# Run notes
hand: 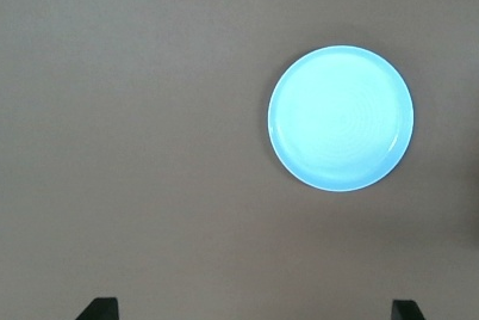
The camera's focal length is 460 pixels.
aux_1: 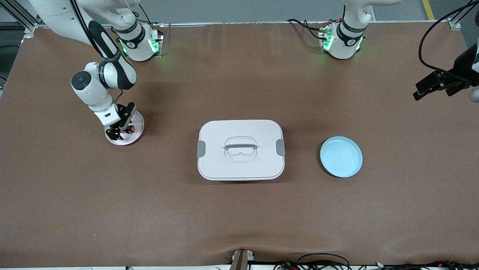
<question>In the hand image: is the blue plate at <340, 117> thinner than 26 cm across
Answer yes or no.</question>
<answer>Yes.</answer>
